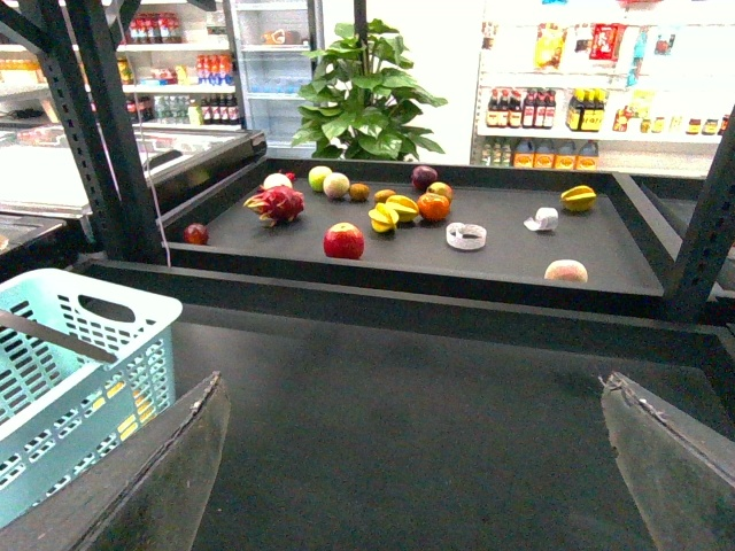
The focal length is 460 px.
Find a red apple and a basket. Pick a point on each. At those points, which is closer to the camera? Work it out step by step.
Red apple: at (342, 238), depth ≈ 104.5 cm
Basket: at (70, 406), depth ≈ 42.1 cm
Comparison: 42.1 < 104.5
Closer to the camera: basket
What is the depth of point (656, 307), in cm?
79.7
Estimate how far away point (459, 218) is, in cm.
127.8
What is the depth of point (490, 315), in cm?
76.9
